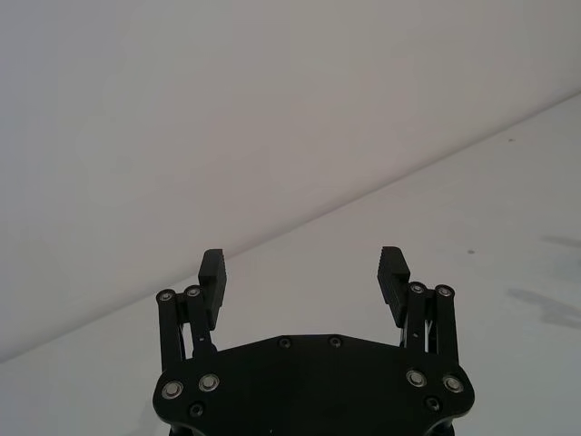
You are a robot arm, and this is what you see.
What's the depth of pixel x=140, y=421 in this frame?
=> 0.252 m
What is the depth value of pixel x=144, y=61?
=> 0.273 m
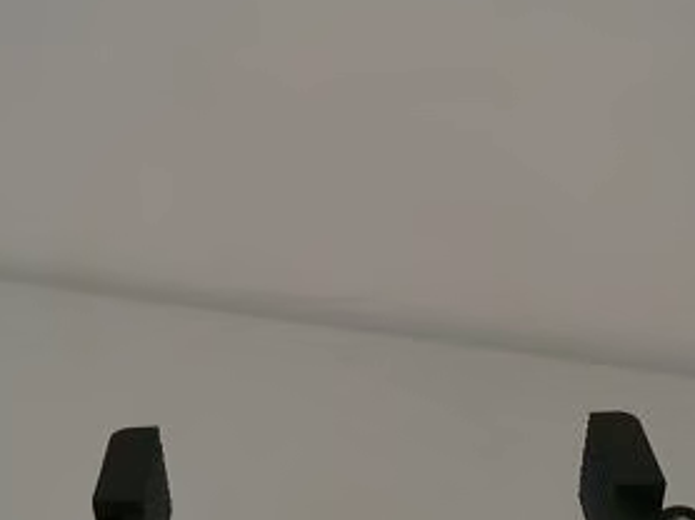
What's the depth of pixel x=323, y=141 in this frame?
=> 0.548 m
What is the depth value of pixel x=646, y=68?
=> 0.489 m
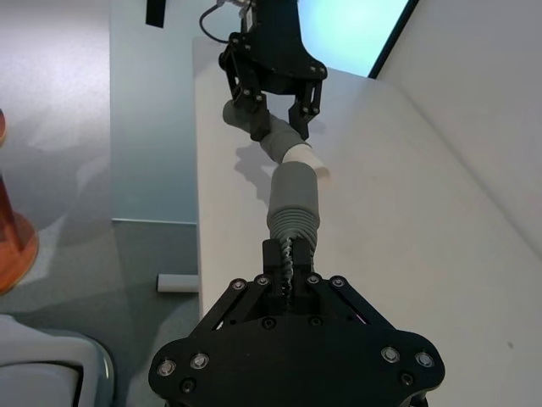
What's the depth of pixel x=235, y=201 in this frame?
=> 0.425 m
What is the depth value of pixel x=241, y=194?
=> 0.436 m
